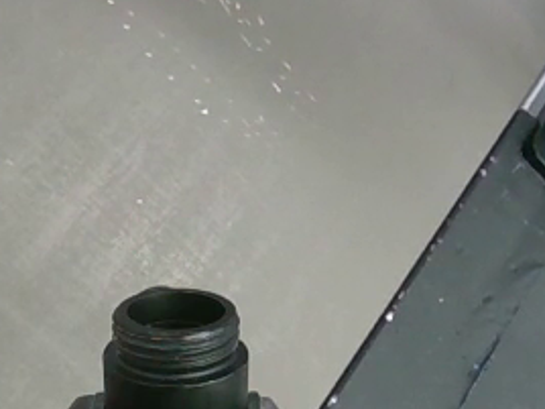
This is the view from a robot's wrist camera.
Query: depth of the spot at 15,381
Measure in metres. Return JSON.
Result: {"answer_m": 0.316}
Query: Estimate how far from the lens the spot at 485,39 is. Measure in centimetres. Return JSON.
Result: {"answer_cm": 47.4}
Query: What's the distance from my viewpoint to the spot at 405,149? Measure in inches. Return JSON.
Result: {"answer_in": 17.1}
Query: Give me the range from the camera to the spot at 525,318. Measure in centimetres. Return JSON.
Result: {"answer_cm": 45.3}
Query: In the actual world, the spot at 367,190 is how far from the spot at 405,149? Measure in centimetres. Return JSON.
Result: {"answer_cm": 3.4}
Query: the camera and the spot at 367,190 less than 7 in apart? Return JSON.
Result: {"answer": false}
